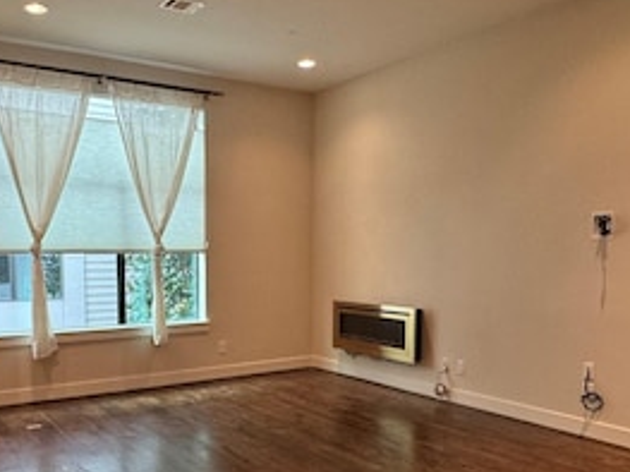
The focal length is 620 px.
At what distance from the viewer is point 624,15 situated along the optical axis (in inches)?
170

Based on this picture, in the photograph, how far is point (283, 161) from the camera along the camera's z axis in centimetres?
673

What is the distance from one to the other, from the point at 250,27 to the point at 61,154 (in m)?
1.89

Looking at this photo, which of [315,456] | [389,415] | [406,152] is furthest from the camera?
[406,152]

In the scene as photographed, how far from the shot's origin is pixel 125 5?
446 cm

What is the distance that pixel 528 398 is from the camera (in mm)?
4713

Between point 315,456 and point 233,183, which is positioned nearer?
point 315,456

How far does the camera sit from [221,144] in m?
6.27

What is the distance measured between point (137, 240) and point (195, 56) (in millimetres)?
1724

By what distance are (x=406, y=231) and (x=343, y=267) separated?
968 mm

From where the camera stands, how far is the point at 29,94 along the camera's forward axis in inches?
201

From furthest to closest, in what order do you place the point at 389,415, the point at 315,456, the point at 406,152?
1. the point at 406,152
2. the point at 389,415
3. the point at 315,456

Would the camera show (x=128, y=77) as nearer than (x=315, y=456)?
No

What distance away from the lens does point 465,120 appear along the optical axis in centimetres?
530

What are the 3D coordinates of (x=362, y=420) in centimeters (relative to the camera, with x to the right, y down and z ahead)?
(35, 142, 467)

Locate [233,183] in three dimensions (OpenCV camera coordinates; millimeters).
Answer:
(-847, -506, 6364)

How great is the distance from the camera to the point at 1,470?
341cm

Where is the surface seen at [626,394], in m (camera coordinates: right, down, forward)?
(2.02, 1.05, 4.15)

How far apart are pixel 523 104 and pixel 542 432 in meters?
2.40

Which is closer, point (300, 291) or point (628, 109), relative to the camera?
point (628, 109)

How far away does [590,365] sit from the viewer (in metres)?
4.35

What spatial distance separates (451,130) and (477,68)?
0.51 metres

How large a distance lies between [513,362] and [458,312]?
2.11ft
